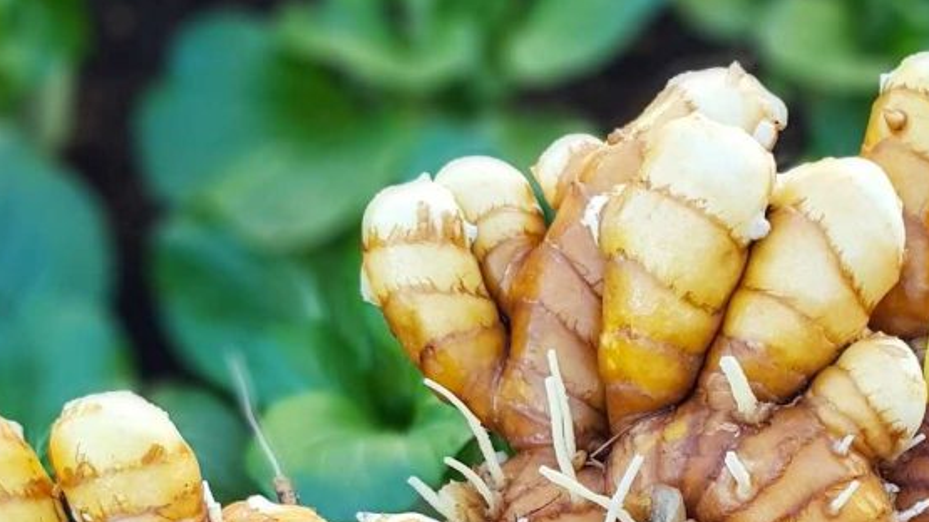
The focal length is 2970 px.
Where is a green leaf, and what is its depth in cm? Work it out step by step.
Position in the image: (283, 138)
Edges: (139, 109), (539, 146)
Span in pixels = sqrt((539 - 139)^2 + (146 - 109)^2) = 402 px
Actual span: about 13.2 cm
Distance from the camera = focal length * actual span / span in pixels = 2970 * 13.2 / 402 = 97.5 cm
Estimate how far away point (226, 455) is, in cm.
72.1
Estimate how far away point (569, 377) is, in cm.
50.2
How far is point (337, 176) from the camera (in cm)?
95.0
